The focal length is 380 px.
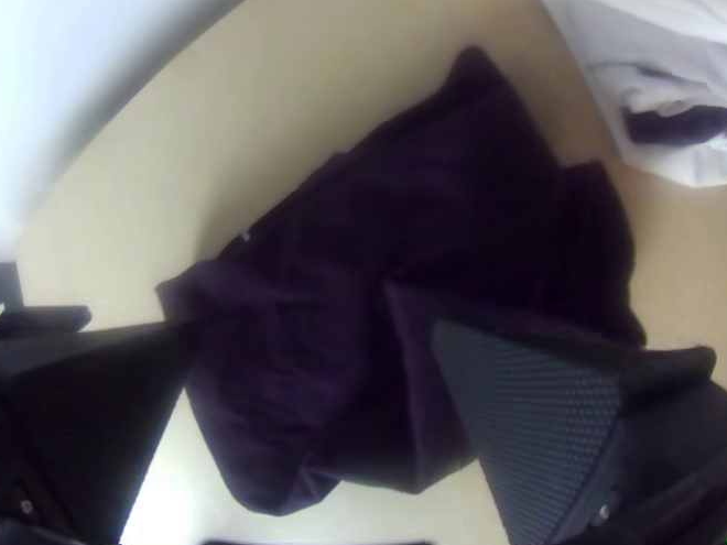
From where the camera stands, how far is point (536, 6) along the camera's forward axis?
187 millimetres

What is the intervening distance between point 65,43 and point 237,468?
586 millimetres

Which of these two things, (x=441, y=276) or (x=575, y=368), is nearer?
(x=575, y=368)

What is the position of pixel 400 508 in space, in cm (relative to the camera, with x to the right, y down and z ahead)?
(3.6, 19.9, 27.3)

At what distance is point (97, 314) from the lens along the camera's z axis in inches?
15.43

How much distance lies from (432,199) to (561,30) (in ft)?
0.505

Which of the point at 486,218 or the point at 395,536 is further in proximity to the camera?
the point at 395,536

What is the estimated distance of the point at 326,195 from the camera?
210 millimetres

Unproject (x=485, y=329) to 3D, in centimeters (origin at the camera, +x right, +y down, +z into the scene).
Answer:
(2.8, 1.3, 8.3)

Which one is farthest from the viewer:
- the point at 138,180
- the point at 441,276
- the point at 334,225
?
the point at 138,180

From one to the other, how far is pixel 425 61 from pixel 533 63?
0.240 feet

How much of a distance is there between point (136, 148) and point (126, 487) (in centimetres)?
37.3

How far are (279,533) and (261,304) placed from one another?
28.5 centimetres

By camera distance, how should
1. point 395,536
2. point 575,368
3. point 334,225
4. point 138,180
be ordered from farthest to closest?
point 138,180 > point 395,536 > point 334,225 > point 575,368

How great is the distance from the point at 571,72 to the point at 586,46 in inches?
1.92

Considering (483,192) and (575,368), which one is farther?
(483,192)

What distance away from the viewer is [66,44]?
34.5 cm

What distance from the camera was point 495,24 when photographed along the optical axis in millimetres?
200

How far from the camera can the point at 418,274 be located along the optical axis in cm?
18.4

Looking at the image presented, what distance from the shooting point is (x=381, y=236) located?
0.631ft

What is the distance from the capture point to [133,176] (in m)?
0.335

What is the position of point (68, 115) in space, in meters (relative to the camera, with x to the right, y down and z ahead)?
(-0.550, -0.286, 0.504)

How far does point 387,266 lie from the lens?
0.192 metres
